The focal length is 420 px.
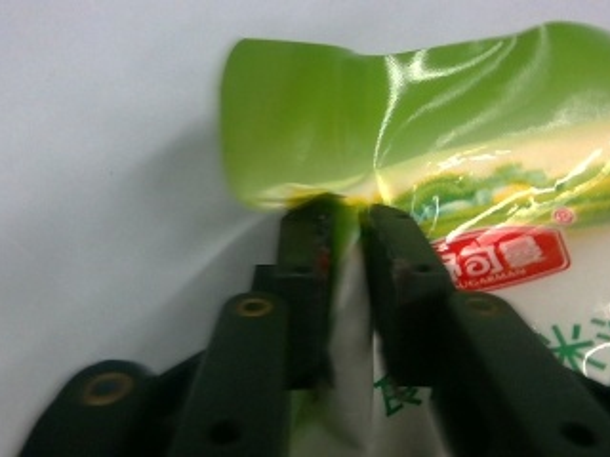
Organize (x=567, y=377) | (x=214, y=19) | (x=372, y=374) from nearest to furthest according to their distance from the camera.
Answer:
(x=567, y=377) → (x=372, y=374) → (x=214, y=19)

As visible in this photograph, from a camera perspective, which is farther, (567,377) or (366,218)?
(366,218)

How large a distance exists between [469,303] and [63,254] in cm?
10.4

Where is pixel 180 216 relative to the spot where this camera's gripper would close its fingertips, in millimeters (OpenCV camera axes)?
(-45, -11, 4)

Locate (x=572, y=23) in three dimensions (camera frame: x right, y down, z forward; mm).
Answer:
(79, -60, 121)

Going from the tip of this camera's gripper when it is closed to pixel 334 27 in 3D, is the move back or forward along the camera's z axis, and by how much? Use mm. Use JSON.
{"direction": "forward", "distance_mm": 21}

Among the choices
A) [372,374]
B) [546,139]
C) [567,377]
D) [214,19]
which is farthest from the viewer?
[214,19]

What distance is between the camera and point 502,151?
4.22 inches

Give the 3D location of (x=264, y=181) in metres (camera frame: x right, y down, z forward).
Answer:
(-0.010, -0.011, 0.102)

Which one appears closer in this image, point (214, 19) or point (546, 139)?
point (546, 139)

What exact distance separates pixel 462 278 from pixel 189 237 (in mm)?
73

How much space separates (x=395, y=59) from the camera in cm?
11.0

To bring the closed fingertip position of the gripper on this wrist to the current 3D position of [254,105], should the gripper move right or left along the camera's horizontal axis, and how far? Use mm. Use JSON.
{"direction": "left", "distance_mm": 23}

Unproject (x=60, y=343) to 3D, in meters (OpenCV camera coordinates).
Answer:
(-0.064, 0.030, 0.108)

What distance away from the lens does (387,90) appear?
108mm

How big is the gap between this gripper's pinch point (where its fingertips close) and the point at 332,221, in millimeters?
18

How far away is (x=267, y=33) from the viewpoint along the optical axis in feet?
0.425

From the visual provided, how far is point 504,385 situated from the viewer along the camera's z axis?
5.5 cm

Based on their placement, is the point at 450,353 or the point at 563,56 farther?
the point at 563,56

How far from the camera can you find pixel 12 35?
12.9 centimetres

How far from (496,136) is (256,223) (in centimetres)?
6.7

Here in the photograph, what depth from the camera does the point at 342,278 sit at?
0.094 metres

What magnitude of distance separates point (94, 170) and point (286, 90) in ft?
0.199

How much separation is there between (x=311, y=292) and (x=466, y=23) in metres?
0.113

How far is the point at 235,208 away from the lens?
0.370 feet

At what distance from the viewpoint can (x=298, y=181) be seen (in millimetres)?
102
